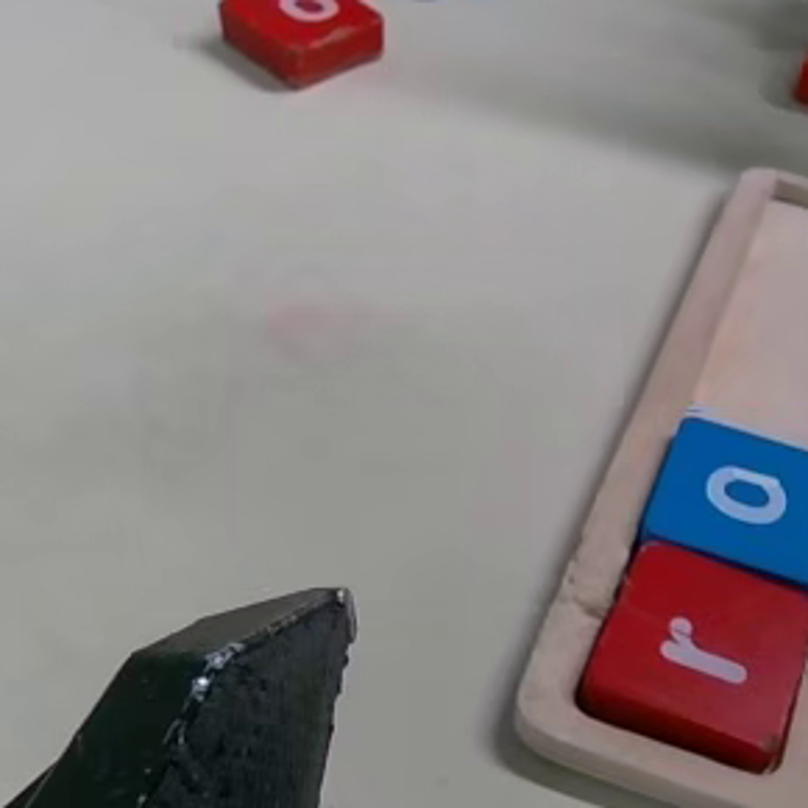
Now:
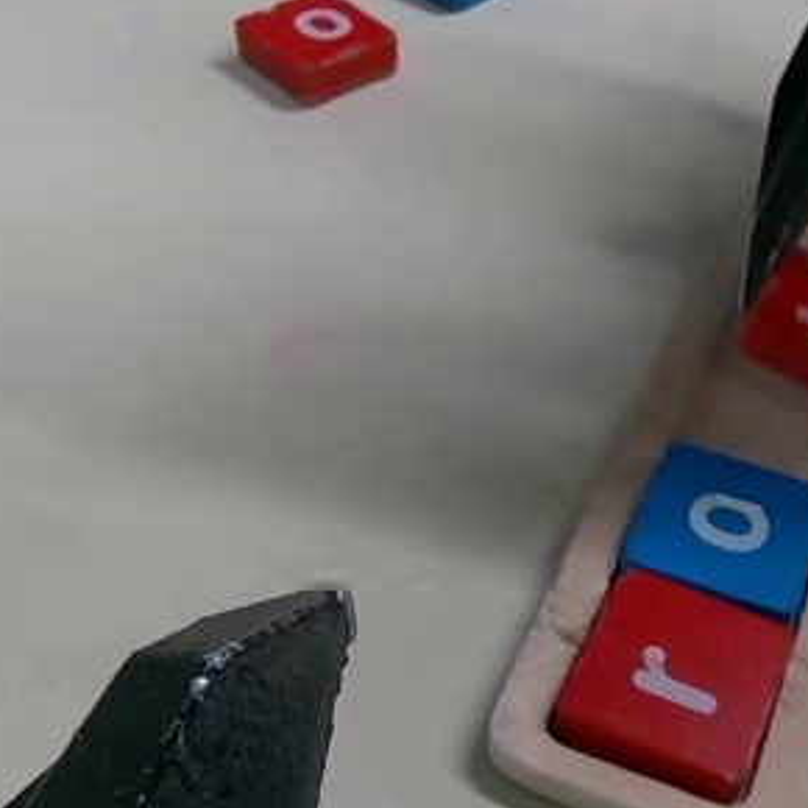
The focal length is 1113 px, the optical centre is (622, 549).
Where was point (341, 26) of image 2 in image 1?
[327, 8]
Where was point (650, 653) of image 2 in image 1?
[676, 624]
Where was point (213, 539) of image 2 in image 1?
[219, 517]
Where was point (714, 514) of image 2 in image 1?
[731, 487]
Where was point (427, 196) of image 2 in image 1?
[421, 177]
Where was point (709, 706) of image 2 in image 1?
[738, 675]
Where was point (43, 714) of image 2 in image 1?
[51, 696]
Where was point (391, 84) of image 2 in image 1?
[378, 67]
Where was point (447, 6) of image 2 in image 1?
out of view
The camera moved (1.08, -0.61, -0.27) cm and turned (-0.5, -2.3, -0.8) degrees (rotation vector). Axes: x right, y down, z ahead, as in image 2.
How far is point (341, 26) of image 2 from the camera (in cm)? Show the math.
Match in image 1: (327, 8)
Lens distortion: small
Without the rotation = (327, 8) rotated by (0.5, 2.3, 0.8) degrees = (381, -3)
Shift in x = 381 - 341 = 40 px
Pixels from centre = 381 - 622 = -241 px
Depth = (focal length * move right - pixels from centre * move ahead) / shift = (1113 * 1.08 - (-241) * (-0.27)) / 40 = (1202.04 - 65.07) / 40 = 1136.97 / 40 = 28.4 cm
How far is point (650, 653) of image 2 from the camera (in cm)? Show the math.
Match in image 1: (676, 624)
Lens distortion: small
Without the rotation = (676, 624) rotated by (0.5, 2.3, 0.8) degrees = (720, 616)
Shift in x = 720 - 650 = 70 px
Pixels from centre = 720 - 622 = 98 px
Depth = (focal length * move right - pixels from centre * move ahead) / shift = (1113 * 1.08 - 98 * (-0.27)) / 70 = (1202.04 - (-26.46)) / 70 = 1228.5 / 70 = 17.6 cm
